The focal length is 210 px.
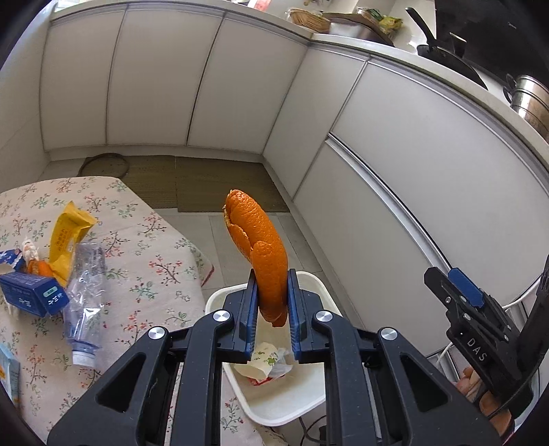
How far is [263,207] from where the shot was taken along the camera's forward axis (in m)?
0.92

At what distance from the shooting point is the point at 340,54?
55.9 centimetres

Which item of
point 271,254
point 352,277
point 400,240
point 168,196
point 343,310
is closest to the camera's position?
point 271,254

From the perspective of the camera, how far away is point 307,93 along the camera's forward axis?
0.74m

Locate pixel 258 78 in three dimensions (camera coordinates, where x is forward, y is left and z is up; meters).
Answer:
(0.764, 0.068, 0.638)

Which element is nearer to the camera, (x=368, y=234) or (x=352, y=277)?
(x=368, y=234)

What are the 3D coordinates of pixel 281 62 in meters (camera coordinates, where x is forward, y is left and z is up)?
(0.731, -0.031, 0.714)

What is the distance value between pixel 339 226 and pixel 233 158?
2.277ft

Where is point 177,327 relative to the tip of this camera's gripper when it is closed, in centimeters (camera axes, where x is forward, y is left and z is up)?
(10.7, 13.0, -10.4)

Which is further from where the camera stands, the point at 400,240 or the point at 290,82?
the point at 290,82

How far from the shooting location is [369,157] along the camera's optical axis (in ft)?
1.75

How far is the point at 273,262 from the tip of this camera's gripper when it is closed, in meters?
0.03

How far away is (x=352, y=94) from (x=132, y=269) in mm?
734

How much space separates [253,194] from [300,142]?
31.4 centimetres

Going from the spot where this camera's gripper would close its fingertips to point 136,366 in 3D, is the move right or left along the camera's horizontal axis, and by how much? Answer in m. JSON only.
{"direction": "left", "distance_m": 0.045}

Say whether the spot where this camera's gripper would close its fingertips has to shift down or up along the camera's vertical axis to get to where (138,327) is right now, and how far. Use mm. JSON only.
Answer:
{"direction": "down", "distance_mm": 102}

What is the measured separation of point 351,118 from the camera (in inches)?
22.62

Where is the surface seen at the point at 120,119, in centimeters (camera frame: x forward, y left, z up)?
(64.3, 65.6, 45.0)

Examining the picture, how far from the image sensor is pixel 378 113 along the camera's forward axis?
0.48 metres

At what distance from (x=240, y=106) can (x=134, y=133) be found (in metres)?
0.50

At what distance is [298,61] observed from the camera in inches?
29.48

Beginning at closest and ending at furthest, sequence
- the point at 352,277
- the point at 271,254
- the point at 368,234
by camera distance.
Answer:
the point at 271,254 → the point at 368,234 → the point at 352,277

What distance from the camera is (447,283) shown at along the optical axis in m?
0.13

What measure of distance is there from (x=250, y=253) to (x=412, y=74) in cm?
61.6

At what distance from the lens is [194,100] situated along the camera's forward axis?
0.74 meters

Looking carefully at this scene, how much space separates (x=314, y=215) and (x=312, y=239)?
0.11m

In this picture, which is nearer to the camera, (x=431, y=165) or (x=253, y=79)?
(x=431, y=165)
